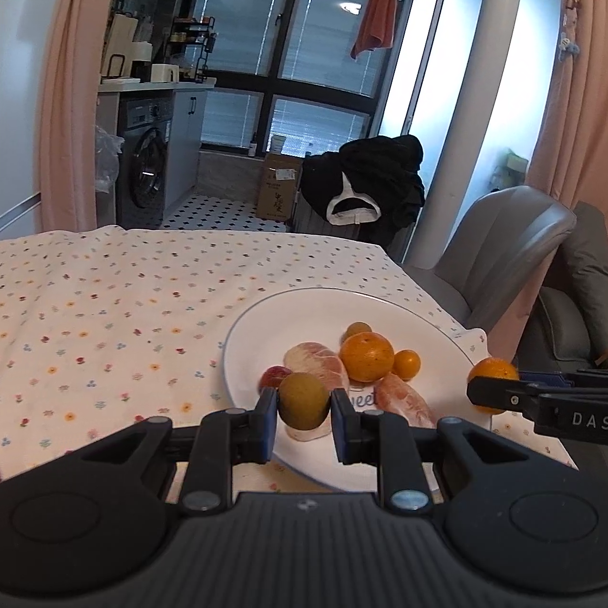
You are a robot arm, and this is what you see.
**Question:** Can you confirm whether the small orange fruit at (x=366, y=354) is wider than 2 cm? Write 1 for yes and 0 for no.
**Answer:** 1

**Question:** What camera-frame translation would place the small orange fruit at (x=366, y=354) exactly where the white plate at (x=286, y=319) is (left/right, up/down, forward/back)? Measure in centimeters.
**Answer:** 6.3 cm to the left, then 2.6 cm up, then 2.8 cm forward

